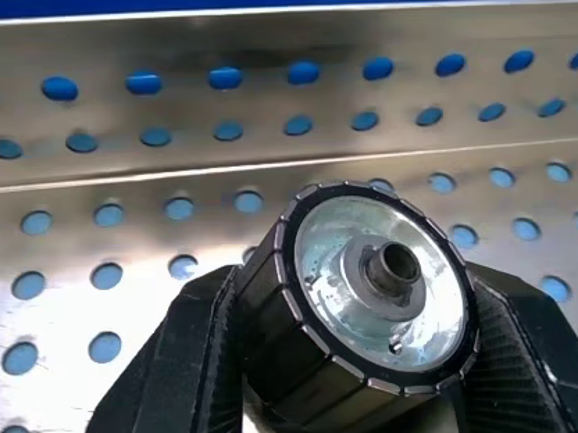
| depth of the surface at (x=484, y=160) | 14.1cm |
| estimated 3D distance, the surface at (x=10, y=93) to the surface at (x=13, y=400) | 5.8cm |
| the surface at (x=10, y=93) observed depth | 10.4cm |
